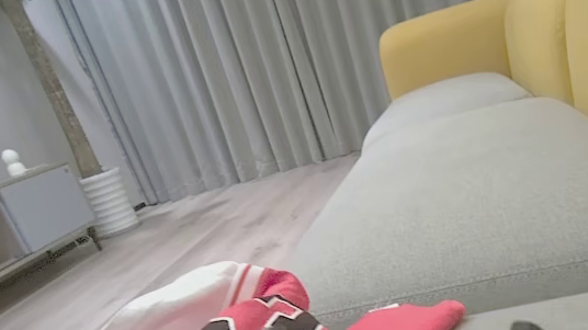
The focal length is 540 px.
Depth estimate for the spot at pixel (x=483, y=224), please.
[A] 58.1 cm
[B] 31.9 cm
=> A
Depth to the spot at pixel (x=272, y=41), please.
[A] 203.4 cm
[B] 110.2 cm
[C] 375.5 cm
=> C
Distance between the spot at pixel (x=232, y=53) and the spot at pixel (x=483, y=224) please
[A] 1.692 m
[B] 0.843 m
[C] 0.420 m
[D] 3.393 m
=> D
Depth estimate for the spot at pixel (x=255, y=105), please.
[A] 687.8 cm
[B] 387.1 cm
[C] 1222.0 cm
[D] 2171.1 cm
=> B
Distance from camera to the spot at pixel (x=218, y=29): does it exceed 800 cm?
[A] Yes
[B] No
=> B
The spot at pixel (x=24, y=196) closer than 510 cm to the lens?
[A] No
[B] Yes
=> B
